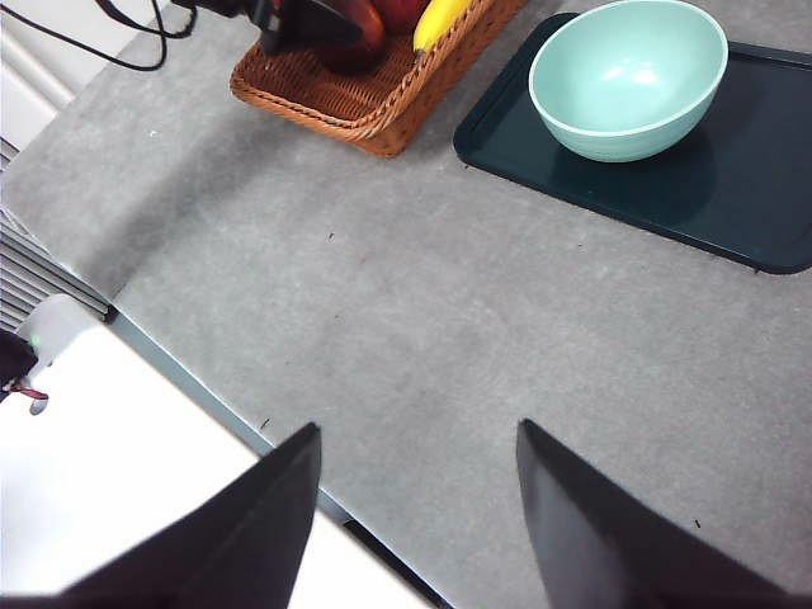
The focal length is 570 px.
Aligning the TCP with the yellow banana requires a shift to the right.
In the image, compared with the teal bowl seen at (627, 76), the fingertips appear lower.
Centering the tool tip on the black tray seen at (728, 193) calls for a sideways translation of 0.196 m right.
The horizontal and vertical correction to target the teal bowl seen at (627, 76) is 0.154 m right and 0.074 m up.
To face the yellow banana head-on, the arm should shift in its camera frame up.
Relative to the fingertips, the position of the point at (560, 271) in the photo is higher.
